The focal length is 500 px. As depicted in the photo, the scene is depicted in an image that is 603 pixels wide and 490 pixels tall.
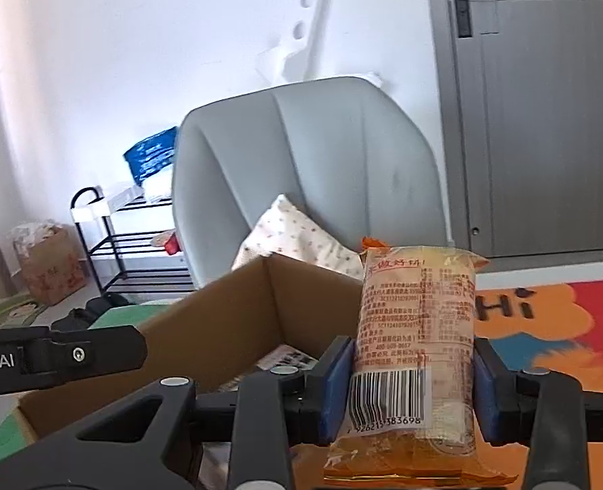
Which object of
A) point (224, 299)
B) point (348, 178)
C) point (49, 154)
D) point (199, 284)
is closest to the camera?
point (224, 299)

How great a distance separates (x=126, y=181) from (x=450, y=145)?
56.76 inches

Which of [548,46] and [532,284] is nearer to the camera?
[532,284]

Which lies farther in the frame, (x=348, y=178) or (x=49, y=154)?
(x=49, y=154)

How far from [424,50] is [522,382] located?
178.0cm

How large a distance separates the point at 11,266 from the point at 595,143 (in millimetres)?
2964

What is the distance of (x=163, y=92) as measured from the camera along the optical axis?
2.02 metres

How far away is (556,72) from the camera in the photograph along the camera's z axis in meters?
1.57

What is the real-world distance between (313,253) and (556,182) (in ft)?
4.30

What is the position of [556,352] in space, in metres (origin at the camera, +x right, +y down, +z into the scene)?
(0.189, 0.084, 0.342)

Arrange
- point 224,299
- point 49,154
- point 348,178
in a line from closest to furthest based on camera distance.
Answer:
point 224,299
point 348,178
point 49,154

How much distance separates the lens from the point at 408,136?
86.5 centimetres

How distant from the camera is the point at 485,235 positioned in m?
1.92

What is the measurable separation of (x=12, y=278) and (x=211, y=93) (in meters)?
1.66

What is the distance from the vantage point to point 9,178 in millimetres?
2466

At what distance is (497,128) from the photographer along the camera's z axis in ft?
5.64

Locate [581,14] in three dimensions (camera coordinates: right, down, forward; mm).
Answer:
(953, -825, 1449)

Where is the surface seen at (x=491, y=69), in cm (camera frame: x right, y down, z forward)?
(65.9, -62.9, 163.4)

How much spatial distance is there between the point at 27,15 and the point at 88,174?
87.3 cm

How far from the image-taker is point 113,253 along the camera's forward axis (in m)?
2.40

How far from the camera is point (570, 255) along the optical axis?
1.83 metres

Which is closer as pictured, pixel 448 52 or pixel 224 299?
pixel 224 299

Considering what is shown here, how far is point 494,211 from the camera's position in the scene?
73.35 inches
